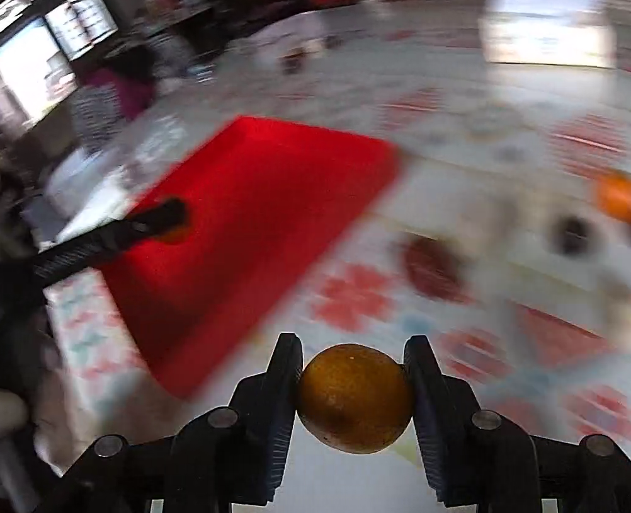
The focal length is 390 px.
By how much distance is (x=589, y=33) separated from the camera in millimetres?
276

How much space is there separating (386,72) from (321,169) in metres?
0.204

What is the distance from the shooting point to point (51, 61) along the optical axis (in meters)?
3.613

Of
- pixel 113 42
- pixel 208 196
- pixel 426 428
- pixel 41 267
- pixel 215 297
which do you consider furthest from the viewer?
pixel 113 42

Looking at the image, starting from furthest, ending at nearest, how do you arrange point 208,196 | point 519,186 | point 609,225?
point 208,196 > point 519,186 > point 609,225

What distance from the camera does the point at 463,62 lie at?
39.7 cm

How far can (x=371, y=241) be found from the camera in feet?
0.872

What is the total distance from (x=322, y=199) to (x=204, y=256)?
111mm

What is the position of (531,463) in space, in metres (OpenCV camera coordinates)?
(0.041, 0.041, 0.059)

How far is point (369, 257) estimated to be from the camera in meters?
0.257

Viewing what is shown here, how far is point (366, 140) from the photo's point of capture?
28.9cm

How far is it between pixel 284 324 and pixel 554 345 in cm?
16.3

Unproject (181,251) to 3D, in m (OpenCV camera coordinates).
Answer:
(-0.123, -0.004, 0.341)

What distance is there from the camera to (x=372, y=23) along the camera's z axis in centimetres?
62.3

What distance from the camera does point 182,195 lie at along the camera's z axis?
414 millimetres

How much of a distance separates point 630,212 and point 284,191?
274mm

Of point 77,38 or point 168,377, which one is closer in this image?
point 168,377

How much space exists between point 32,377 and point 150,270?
186 mm

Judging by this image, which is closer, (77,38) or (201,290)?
(201,290)

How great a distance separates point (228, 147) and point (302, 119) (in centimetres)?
9.3

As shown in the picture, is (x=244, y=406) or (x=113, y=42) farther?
(x=113, y=42)

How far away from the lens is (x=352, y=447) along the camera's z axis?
0.098 m

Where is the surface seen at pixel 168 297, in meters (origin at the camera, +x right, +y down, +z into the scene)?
(-0.123, 0.035, 0.306)
